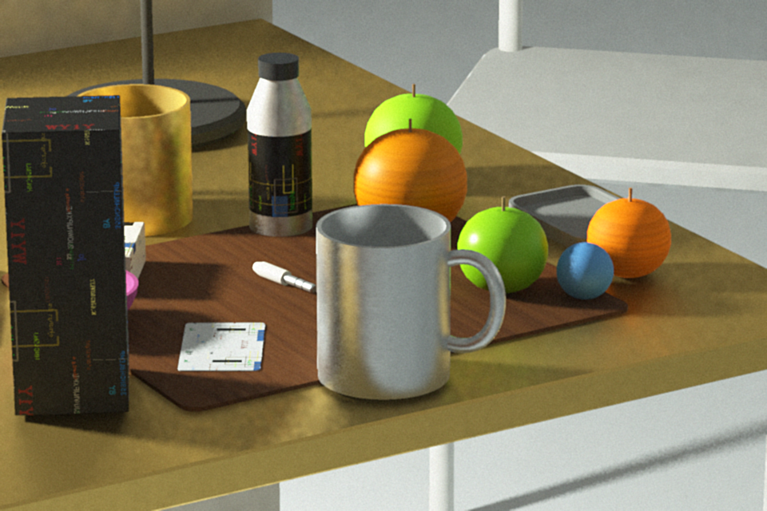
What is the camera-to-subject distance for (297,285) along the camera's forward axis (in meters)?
2.116

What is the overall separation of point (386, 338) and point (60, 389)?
0.209 meters

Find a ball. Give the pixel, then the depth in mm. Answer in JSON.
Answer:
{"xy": [585, 271], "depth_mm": 2079}

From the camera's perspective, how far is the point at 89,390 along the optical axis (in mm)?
1906

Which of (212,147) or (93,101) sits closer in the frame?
(93,101)

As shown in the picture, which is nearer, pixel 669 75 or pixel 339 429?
pixel 339 429

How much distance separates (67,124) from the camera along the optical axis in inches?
73.26

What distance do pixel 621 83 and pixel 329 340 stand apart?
1.617 meters

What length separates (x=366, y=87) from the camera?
260.0 centimetres

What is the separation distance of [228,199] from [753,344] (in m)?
0.472

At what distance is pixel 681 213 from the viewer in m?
4.477

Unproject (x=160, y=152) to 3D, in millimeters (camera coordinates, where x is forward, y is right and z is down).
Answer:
(2221, -165, -76)

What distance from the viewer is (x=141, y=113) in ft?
7.521

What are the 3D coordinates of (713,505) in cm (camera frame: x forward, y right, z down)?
(350.0, 38.4, 29.0)

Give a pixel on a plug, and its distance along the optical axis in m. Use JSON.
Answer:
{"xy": [282, 276], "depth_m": 2.126}

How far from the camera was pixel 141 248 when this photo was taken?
2157 millimetres

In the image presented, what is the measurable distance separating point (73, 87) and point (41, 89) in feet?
0.088

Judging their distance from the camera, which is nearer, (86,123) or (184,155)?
(86,123)

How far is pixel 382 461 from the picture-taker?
3.619 metres
